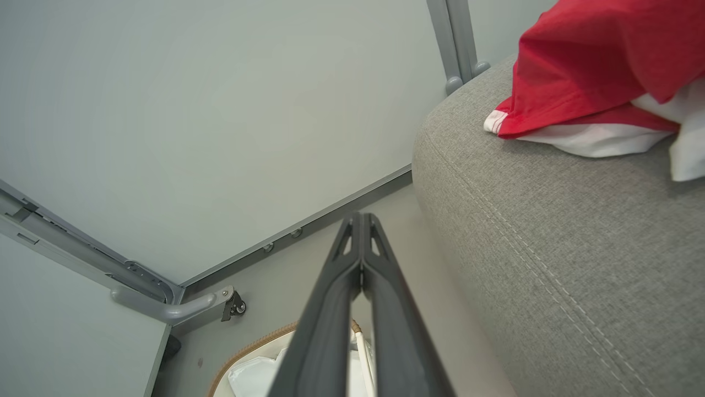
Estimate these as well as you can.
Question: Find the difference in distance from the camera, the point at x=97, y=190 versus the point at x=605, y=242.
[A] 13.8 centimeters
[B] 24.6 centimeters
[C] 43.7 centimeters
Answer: [C]

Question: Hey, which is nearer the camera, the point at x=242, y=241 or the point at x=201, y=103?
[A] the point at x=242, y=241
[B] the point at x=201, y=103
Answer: [B]

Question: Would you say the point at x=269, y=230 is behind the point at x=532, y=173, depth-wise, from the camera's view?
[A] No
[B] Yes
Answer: [B]

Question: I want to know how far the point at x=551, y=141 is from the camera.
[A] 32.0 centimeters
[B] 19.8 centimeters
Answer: [B]

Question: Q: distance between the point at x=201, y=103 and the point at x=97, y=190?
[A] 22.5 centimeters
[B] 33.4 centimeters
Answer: [B]

